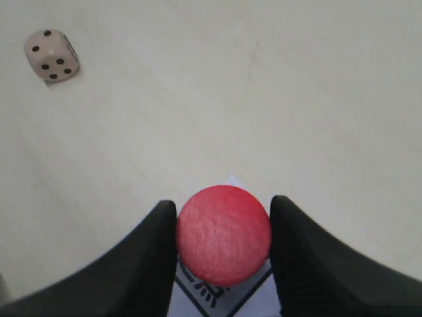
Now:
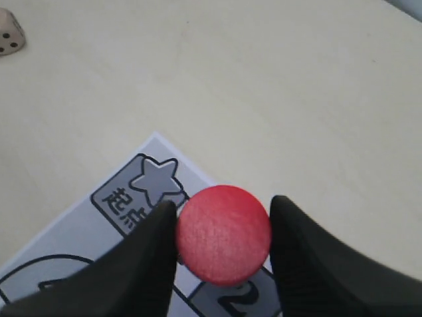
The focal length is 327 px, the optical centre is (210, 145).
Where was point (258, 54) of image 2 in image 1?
[344, 81]
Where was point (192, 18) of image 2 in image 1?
[262, 39]
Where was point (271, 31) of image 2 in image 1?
[357, 54]
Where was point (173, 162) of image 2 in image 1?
hidden
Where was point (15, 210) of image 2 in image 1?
[67, 265]
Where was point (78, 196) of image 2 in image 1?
hidden
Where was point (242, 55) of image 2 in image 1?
[324, 82]
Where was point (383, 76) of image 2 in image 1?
out of view
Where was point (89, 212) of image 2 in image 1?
hidden
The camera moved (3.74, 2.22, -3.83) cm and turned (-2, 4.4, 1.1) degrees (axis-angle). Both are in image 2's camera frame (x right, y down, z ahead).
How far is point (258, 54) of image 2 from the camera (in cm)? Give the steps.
Match in image 1: (344, 81)
Lens distortion: small
With the camera's turn undone = (344, 81) rotated by (2, -4.4, -1.1) degrees = (315, 69)
Shift in x = 315 - 258 = 57 px
Pixels from centre = 315 - 210 = 105 px
Depth = (focal length * move right - pixels from centre * move ahead) / shift = (327 * 3.74 - 105 * (-3.83)) / 57 = (1222.98 - (-402.15)) / 57 = 1625.13 / 57 = 28.5 cm
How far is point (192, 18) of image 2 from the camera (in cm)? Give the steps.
Match in image 1: (262, 39)
Lens distortion: small
With the camera's turn undone = (262, 39) rotated by (2, -4.4, -1.1) degrees = (235, 27)
Shift in x = 235 - 192 = 43 px
Pixels from centre = 235 - 210 = 25 px
Depth = (focal length * move right - pixels from centre * move ahead) / shift = (327 * 3.74 - 25 * (-3.83)) / 43 = (1222.98 - (-95.75)) / 43 = 1318.73 / 43 = 30.7 cm
